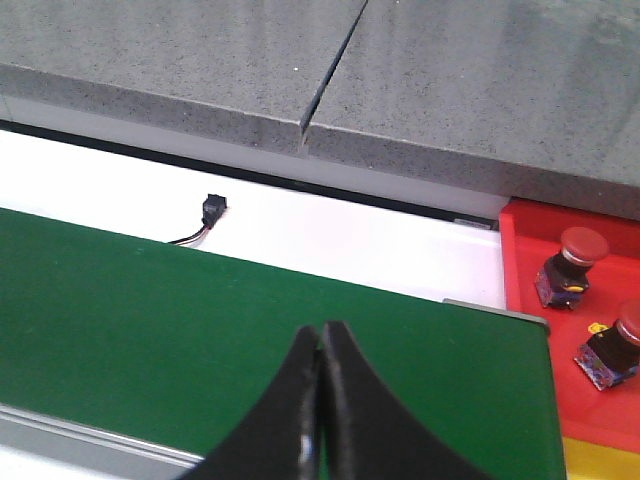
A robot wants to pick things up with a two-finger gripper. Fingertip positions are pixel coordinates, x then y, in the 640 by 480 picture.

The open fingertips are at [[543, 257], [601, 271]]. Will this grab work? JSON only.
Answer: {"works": true}

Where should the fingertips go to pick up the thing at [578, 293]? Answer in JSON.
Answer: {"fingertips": [[539, 248], [605, 282]]}

